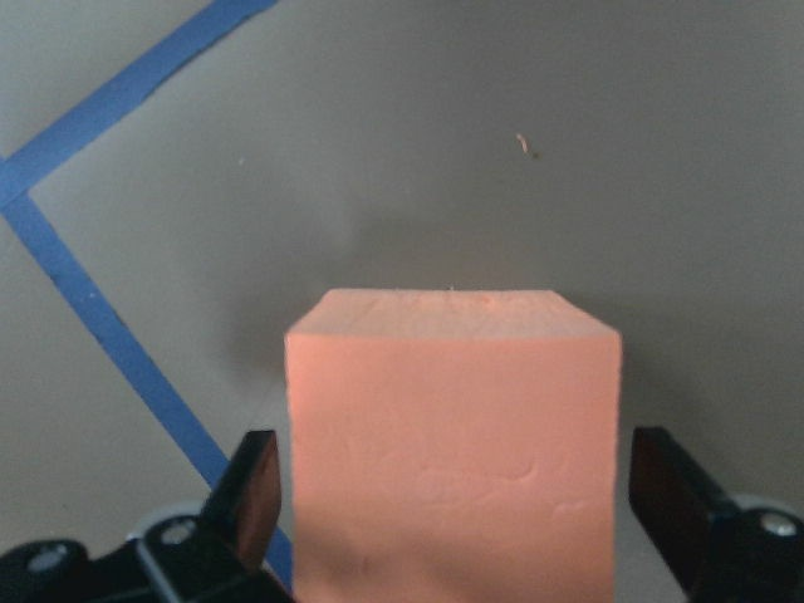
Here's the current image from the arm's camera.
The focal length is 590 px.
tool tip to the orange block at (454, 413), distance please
54 mm.

